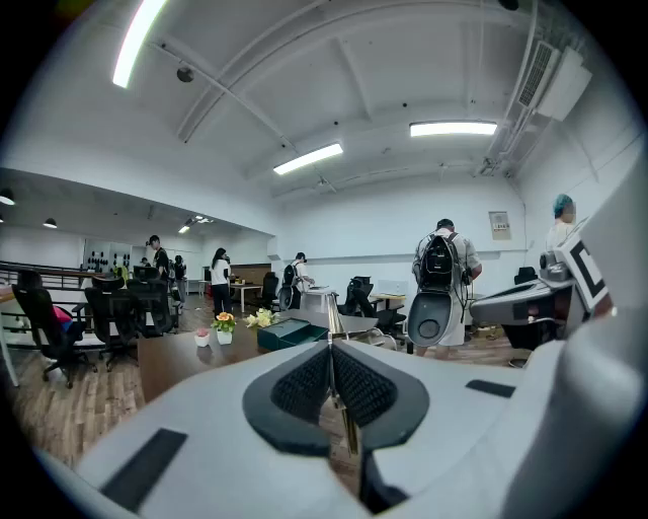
> Say which is nearer to the lens: point 347,258 or point 296,340.
Point 296,340.
> depth of point 238,244
15.4 feet.
> need distance point 238,244 to the container at pixel 289,334
16.4 feet.
> Would point 425,204 be farther from the viewpoint than the container at pixel 289,334? True or false?
True.
> Camera distance of point 441,163?
6.8 feet.
> depth check: point 195,194 vs point 238,349, which is farther
Point 195,194.
